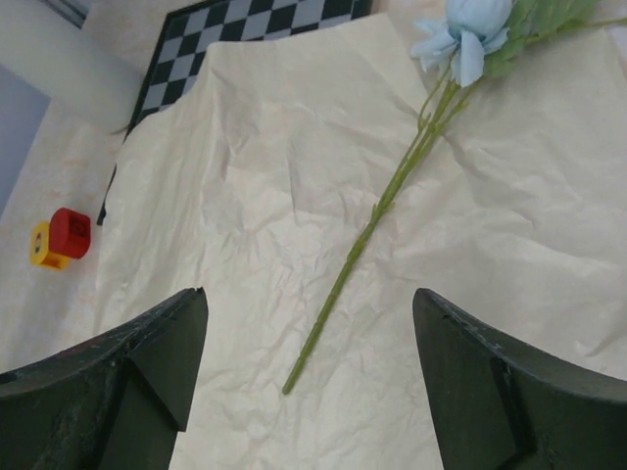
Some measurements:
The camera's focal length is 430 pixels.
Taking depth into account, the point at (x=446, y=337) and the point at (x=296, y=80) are 34.0 centimeters apart.
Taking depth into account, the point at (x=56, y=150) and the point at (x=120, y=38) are 20.7 centimeters apart.
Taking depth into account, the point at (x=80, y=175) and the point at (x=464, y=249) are 54.3 centimeters apart.
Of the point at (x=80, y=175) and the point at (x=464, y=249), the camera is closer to the point at (x=464, y=249).
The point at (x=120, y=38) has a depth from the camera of 68.3 centimeters.
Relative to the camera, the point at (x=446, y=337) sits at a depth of 11.1 centimeters.
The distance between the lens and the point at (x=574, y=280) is 27.1 centimeters.
